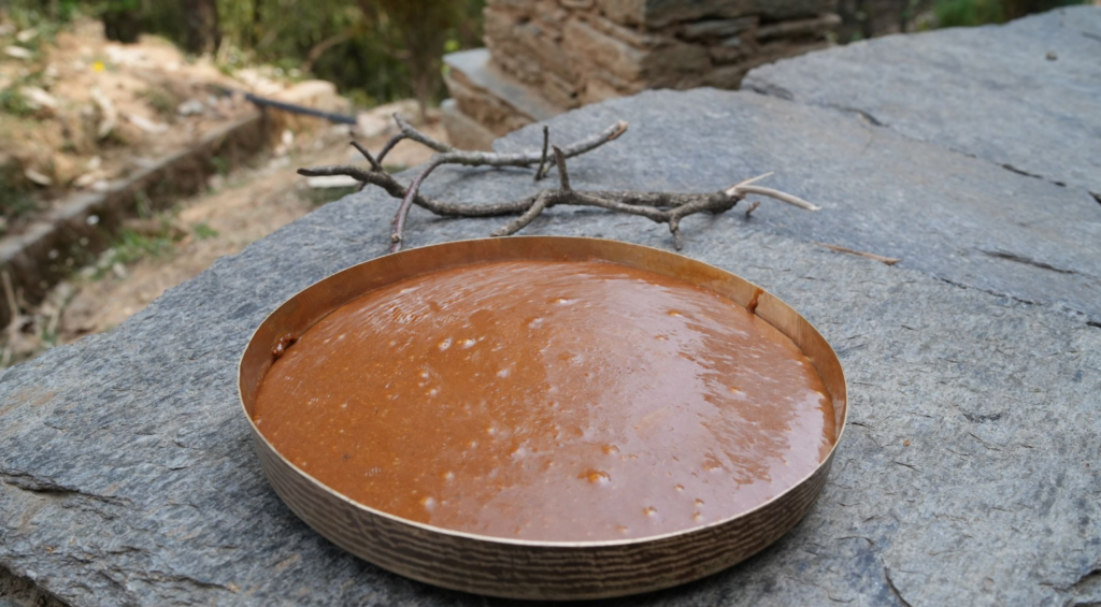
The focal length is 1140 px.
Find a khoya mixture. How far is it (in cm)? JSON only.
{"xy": [548, 403], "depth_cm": 54.2}
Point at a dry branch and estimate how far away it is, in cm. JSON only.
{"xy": [545, 198], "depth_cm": 75.7}
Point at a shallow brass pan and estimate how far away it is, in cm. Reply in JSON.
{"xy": [503, 553], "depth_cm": 46.9}
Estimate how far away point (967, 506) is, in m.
0.55
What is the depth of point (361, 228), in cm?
76.5
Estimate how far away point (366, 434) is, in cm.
52.7
